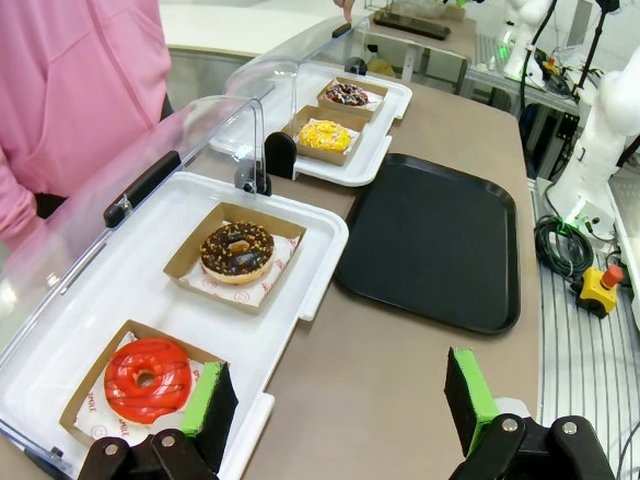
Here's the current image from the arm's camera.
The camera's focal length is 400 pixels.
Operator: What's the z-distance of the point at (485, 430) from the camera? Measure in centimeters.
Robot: 9.4 cm
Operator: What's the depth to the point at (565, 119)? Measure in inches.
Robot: 67.0 in
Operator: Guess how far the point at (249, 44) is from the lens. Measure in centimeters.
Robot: 114.7 cm
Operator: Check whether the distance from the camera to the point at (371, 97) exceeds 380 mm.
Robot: yes
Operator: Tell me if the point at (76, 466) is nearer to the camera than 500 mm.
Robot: yes
